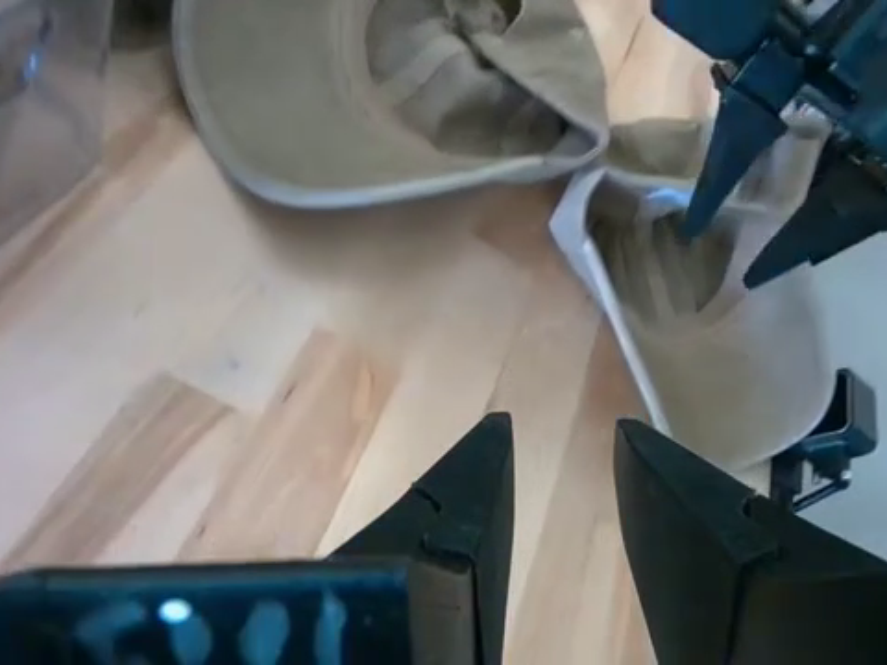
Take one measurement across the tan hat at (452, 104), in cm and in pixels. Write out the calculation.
True size ≈ 22.5 cm
Opposite edges: (189, 104), (605, 104)
Apparent size = 605 − 189 = 416 px
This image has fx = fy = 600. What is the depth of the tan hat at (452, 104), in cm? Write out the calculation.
Depth = focal length × true size / apparent size = 600 × 22.5 / 416 = 32.5 cm
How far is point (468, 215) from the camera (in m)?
0.363
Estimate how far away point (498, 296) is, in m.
0.352
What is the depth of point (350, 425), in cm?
27.5
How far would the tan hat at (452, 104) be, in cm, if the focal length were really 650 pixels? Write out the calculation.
Depth = focal length × true size / apparent size = 650 × 22.5 / 416 = 35.2 cm
